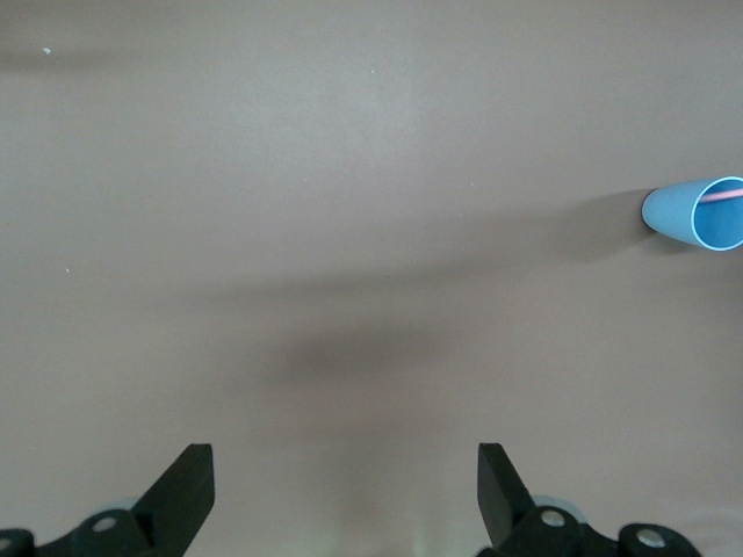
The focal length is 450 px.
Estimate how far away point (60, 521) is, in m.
0.628
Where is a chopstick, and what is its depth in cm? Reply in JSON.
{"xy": [722, 195], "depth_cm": 50.9}
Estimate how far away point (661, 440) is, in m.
0.657
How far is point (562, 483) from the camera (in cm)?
66.4
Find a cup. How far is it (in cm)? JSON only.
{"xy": [679, 212], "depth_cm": 50.1}
